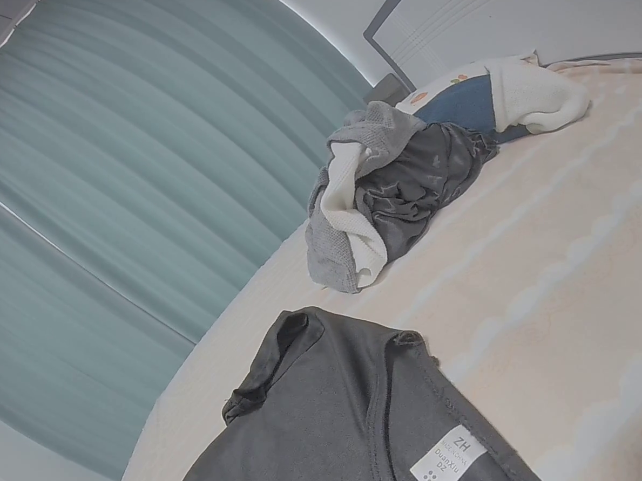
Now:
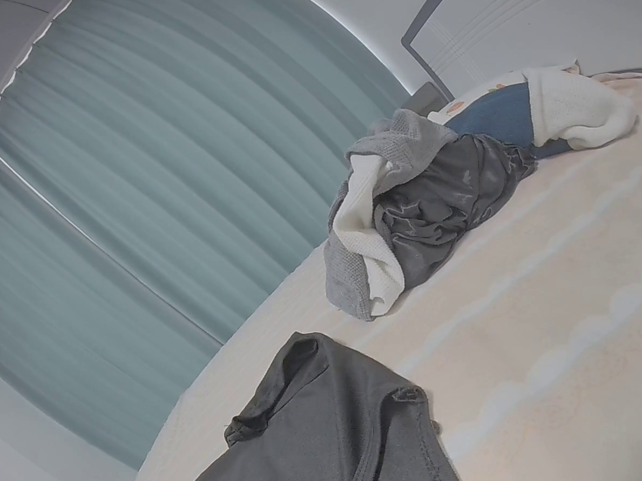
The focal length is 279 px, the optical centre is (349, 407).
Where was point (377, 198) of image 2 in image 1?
[358, 181]
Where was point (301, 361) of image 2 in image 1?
[293, 335]
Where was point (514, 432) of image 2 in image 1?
[502, 352]
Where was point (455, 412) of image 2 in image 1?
[449, 347]
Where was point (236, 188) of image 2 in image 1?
[201, 185]
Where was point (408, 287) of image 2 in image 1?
[390, 259]
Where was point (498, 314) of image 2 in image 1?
[475, 270]
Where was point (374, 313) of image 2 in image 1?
[360, 285]
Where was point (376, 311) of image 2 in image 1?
[362, 283]
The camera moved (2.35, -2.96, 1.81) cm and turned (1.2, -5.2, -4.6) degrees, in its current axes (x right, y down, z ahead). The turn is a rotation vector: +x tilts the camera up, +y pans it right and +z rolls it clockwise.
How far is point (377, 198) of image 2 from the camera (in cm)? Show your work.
Same point in image 1: (358, 181)
Lens distortion: too large to triangulate
Depth by eye ≈ 22.3 cm
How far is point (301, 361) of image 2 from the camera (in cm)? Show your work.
Same point in image 1: (293, 335)
Lens distortion: small
Corrected for the turn = (293, 335) rotated by (-1.2, 5.2, 4.6) degrees = (325, 339)
Parallax in x = 325 - 301 = 24 px
Pixels from centre = 325 - 349 = -24 px
Depth = (focal length * move right - pixels from centre * move ahead) / parallax = (279 * 2.35 - (-24) * 1.81) / 24 = (655.65 - (-43.44)) / 24 = 699.09 / 24 = 29.1 cm
